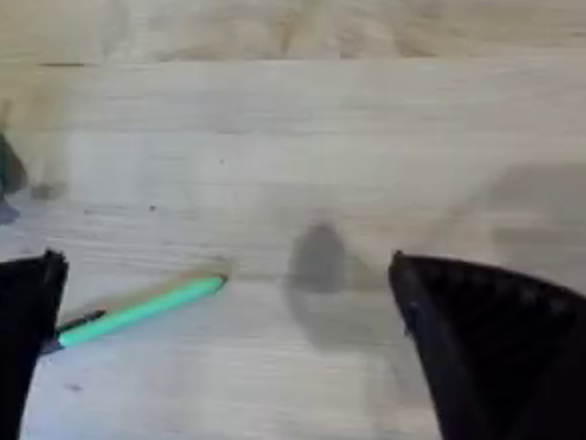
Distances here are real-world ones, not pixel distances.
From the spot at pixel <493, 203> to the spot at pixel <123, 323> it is 23.2 centimeters.
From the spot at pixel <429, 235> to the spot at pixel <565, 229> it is 7.1 centimeters.
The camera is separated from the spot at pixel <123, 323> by 45.4 centimeters.
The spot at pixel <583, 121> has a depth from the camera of 41.2 centimeters.
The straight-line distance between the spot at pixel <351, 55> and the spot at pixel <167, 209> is 14.7 centimeters.
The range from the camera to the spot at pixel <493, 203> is 41.9 centimeters.
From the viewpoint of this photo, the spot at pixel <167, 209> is 45.7 centimeters away.
